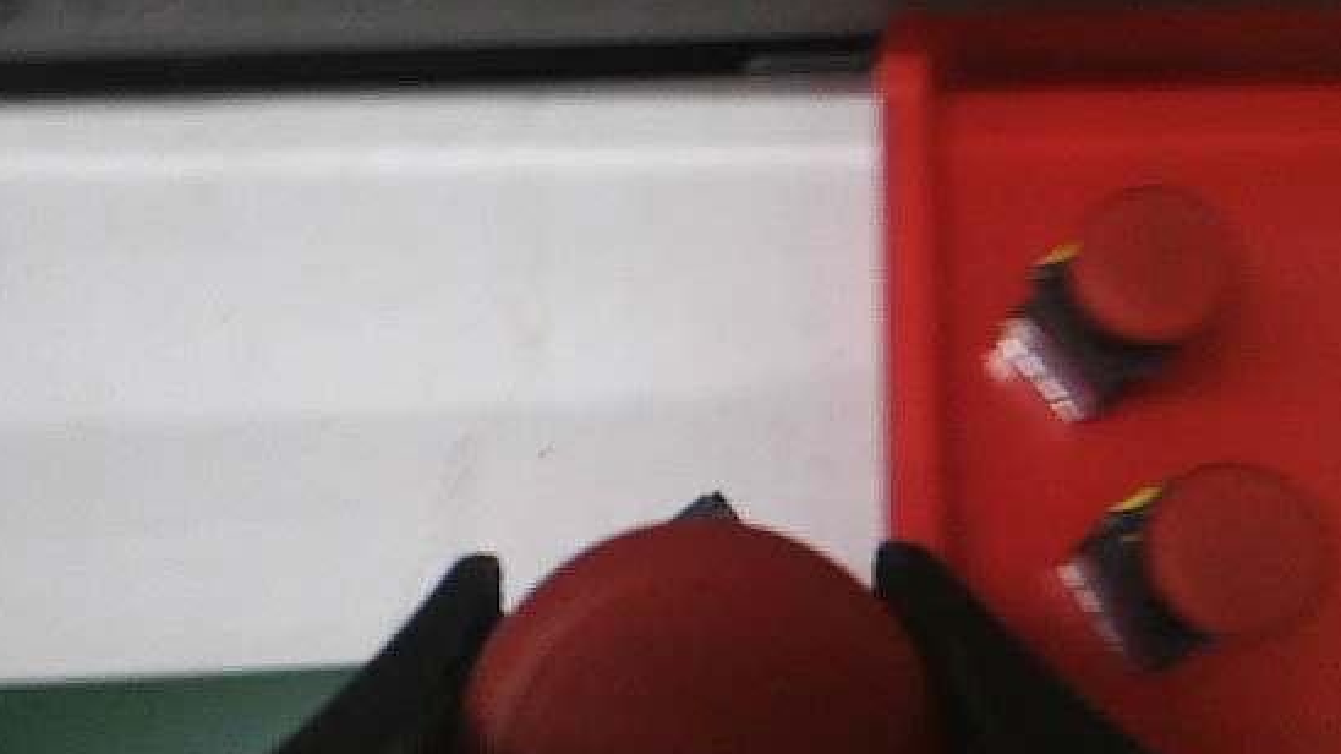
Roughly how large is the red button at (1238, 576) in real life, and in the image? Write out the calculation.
Real span: about 3.6 cm
Edges: (1238, 466), (1238, 637)
Span in the image = 637 - 466 = 171 px
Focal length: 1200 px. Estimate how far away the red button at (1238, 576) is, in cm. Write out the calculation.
Depth = focal length * real span / span in the image = 1200 * 3.6 / 171 = 25.3 cm
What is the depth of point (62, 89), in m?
0.398
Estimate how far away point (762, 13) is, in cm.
33.3
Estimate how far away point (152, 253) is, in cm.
37.7
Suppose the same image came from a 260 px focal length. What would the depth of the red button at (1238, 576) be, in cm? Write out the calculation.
Depth = focal length * real span / span in the image = 260 * 3.6 / 171 = 5.5 cm
